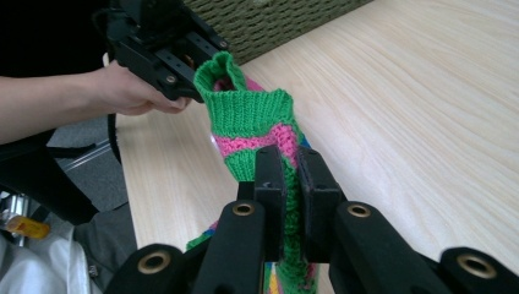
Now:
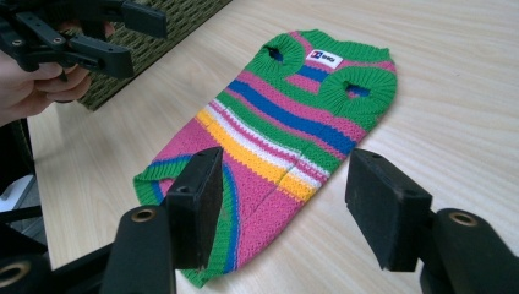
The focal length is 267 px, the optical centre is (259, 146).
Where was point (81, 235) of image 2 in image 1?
[168, 223]
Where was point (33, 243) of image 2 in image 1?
[80, 195]
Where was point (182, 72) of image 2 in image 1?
[282, 81]
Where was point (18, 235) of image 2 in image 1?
[71, 186]
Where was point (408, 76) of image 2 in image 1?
out of view
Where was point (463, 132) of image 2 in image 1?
out of view
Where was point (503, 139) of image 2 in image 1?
out of view
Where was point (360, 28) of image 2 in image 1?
[488, 94]
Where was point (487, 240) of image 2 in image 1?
on the gripper
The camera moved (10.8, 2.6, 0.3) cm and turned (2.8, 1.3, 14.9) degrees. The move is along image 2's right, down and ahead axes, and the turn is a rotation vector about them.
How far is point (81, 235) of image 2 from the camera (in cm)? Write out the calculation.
In image 1: (168, 223)
Lens distortion: small
Without the rotation = (168, 223) rotated by (-2.8, -1.3, -14.9) degrees = (185, 260)
Parallax in x = 185 - 81 = 104 px
Pixels from centre = 185 - 259 = -74 px
Depth = (focal length * move right - pixels from centre * move ahead) / parallax = (267 * 10.8 - (-74) * 0.3) / 104 = (2883.6 - (-22.2)) / 104 = 2905.8 / 104 = 27.9 cm
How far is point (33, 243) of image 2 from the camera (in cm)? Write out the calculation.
In image 1: (80, 195)
Lens distortion: small
Without the rotation = (80, 195) rotated by (-2.8, -1.3, -14.9) degrees = (89, 256)
Parallax in x = 89 - 33 = 56 px
Pixels from centre = 89 - 259 = -170 px
Depth = (focal length * move right - pixels from centre * move ahead) / parallax = (267 * 10.8 - (-170) * 0.3) / 56 = (2883.6 - (-51)) / 56 = 2934.6 / 56 = 52.4 cm
